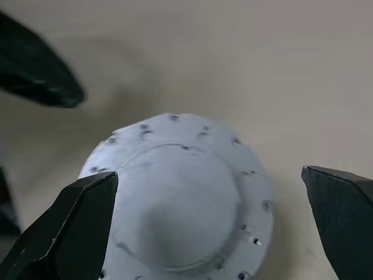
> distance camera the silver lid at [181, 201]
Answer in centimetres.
11.5 cm
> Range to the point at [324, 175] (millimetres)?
90 mm
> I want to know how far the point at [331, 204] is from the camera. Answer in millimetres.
85 mm
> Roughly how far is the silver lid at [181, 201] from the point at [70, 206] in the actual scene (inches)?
2.1 in
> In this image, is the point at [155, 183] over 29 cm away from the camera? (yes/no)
No
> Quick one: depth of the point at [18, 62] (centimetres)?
13.0 cm
